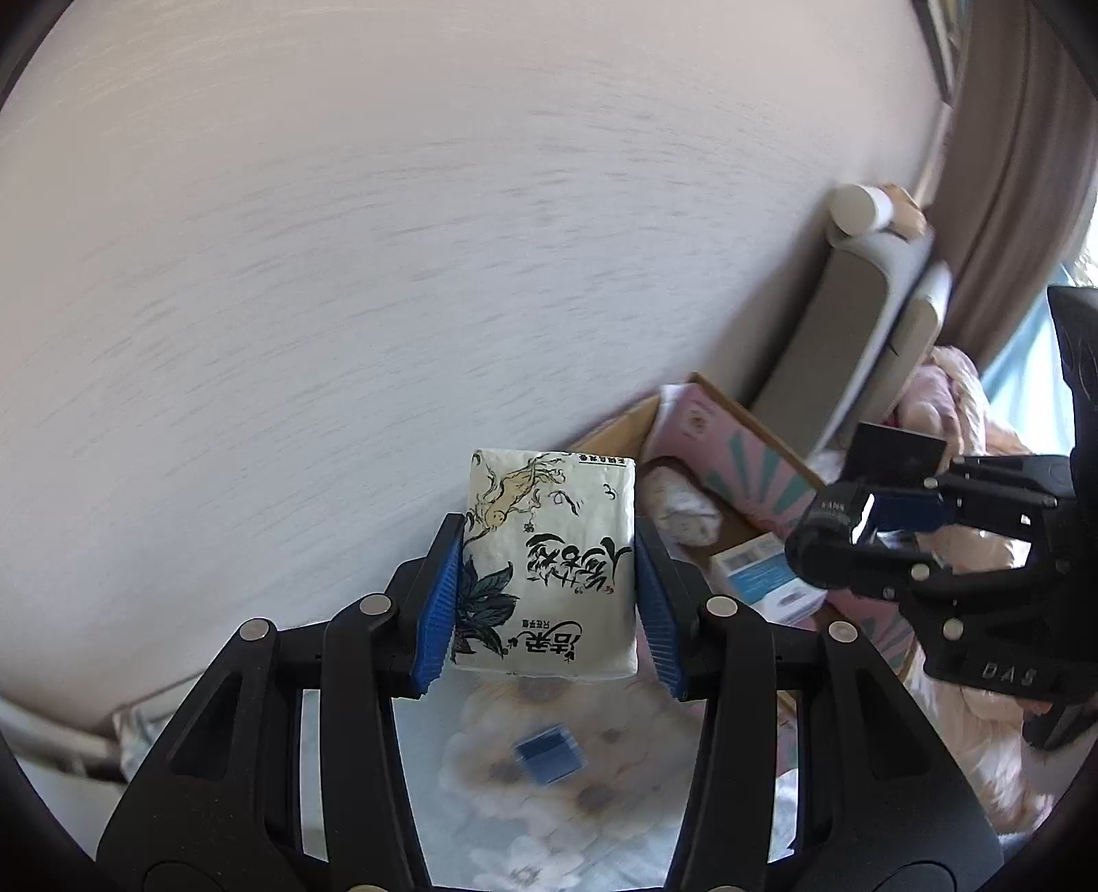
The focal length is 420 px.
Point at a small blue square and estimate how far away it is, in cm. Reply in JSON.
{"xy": [550, 750], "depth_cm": 20.9}
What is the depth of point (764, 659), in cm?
6.0
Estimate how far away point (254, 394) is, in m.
0.128
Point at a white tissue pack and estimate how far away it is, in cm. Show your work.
Position in the image: (550, 561)
Edge pixels: (462, 558), (634, 570)
Apparent size = √((634 - 462)² + (570 - 558)²) = 172 px
Real size ≈ 4.4 cm
Distance from the camera = focal length · real size / apparent size = 420 · 4.4 / 172 = 10.7 cm
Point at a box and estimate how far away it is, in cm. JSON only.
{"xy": [746, 440], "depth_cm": 32.4}
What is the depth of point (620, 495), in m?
0.109
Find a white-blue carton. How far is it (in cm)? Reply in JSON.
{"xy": [762, 577], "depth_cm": 27.1}
